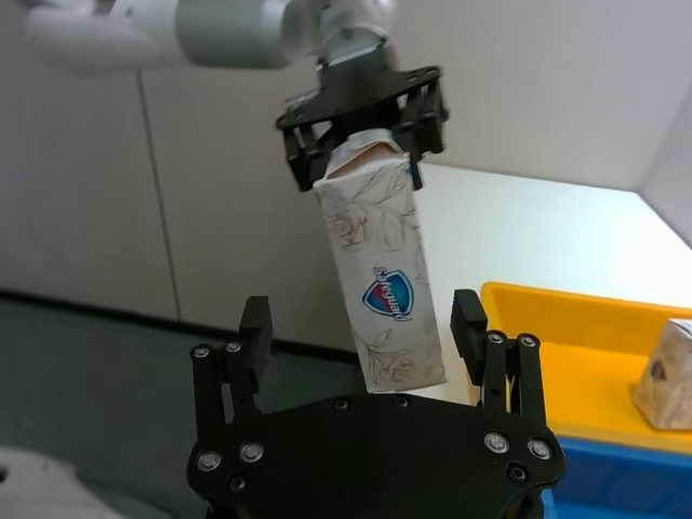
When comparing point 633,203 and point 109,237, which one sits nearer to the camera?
point 633,203

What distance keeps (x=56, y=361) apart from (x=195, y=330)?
397mm

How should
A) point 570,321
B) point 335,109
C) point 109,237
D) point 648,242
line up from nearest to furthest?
point 335,109 < point 570,321 < point 648,242 < point 109,237

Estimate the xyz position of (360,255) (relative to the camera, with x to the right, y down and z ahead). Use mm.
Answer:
(5, -1, 160)

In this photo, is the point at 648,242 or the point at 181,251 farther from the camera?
the point at 181,251

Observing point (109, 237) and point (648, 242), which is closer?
point (648, 242)

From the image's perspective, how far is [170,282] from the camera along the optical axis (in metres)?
1.224

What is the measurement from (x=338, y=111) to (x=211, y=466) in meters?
0.181

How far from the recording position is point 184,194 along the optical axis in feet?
3.434

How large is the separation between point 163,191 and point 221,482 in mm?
1070

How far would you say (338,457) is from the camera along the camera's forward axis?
0.103 metres

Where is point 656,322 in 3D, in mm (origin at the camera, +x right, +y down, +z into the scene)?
(313, 66, 426)

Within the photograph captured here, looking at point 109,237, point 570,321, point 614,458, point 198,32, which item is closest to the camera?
point 614,458

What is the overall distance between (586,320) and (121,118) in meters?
1.002

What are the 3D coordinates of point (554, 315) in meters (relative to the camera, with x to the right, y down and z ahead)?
(0.215, 0.060, 0.441)

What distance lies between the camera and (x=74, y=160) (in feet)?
3.434

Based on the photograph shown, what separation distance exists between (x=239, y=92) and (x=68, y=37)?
49.3 cm

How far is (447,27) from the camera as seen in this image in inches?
29.40

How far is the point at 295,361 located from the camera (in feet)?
4.196

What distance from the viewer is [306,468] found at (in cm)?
10.1

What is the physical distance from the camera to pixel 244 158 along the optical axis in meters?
0.965

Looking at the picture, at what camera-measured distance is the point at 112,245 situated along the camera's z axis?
3.876ft

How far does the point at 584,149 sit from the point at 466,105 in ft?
0.787
